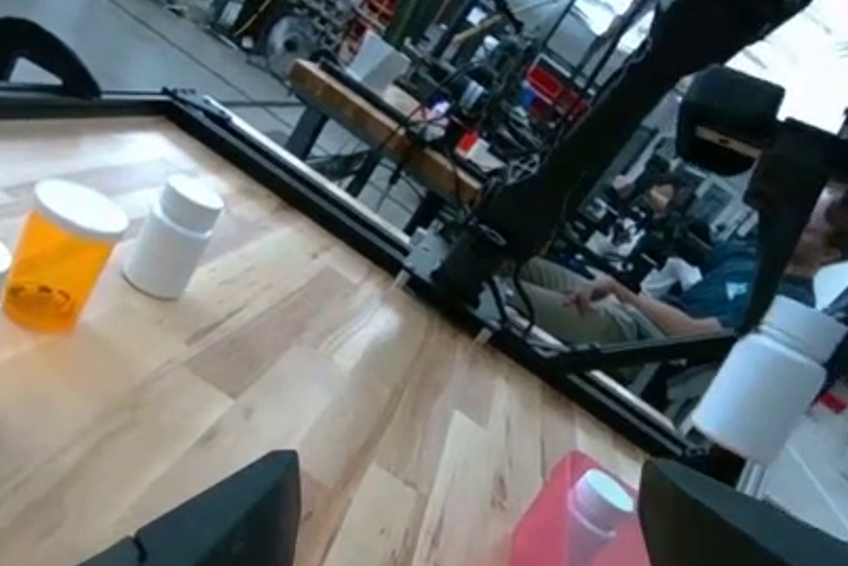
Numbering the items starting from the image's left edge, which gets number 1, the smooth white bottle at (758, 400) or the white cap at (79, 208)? the white cap
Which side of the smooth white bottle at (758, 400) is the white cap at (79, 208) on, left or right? left
